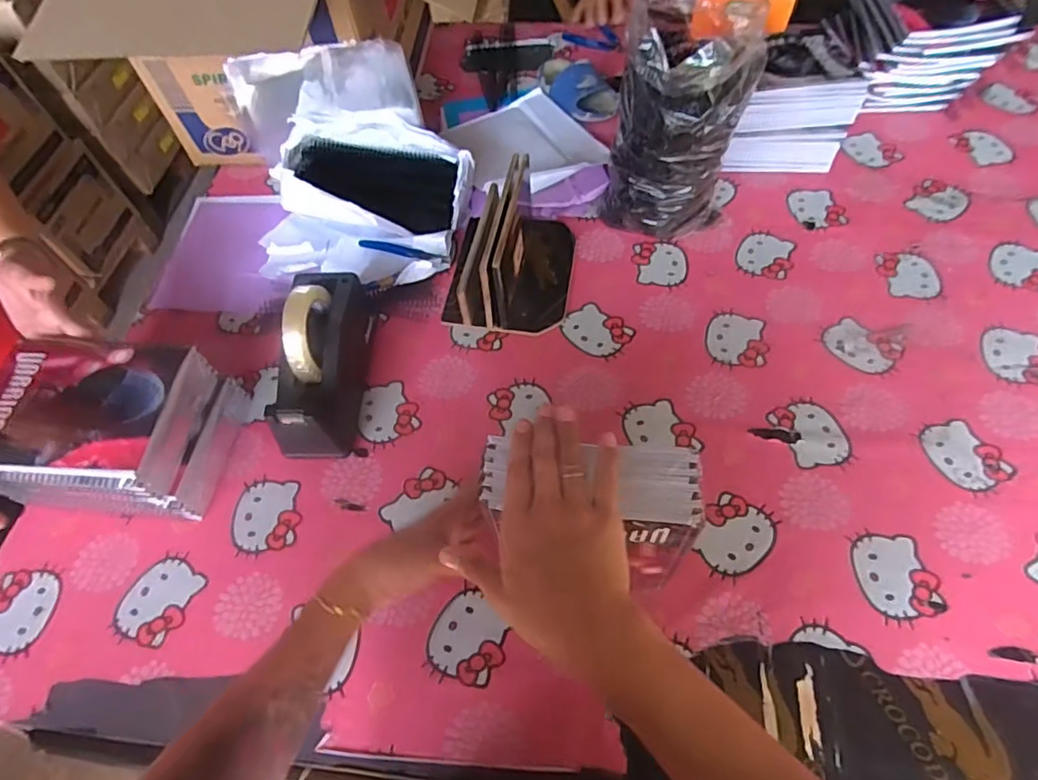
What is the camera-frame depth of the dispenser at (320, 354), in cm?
64.9
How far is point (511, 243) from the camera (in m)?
0.673
